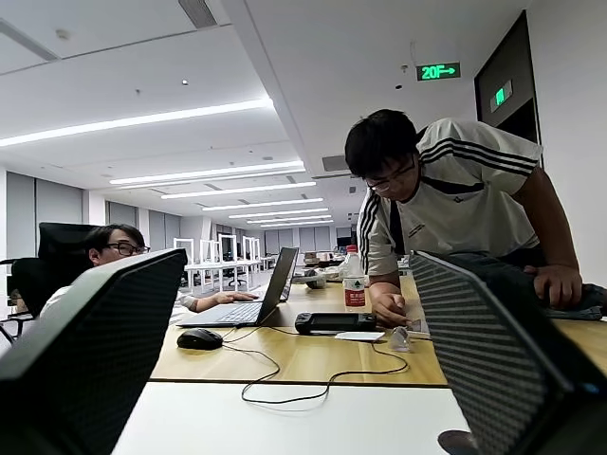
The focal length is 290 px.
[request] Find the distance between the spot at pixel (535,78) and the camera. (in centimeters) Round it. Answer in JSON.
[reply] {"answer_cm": 196}
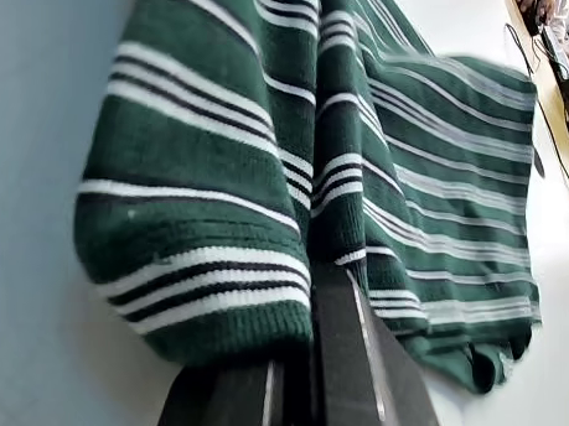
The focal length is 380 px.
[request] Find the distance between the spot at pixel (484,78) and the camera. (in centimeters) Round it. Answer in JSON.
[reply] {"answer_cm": 24}
